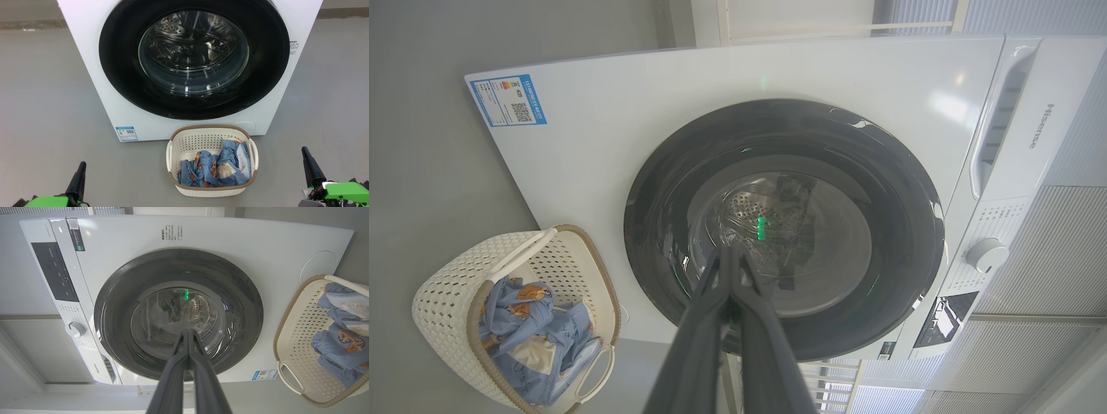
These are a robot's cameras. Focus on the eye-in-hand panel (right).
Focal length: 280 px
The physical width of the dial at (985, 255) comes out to 5.0 centimeters.
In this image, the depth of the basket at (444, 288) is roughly 33.0 centimeters.
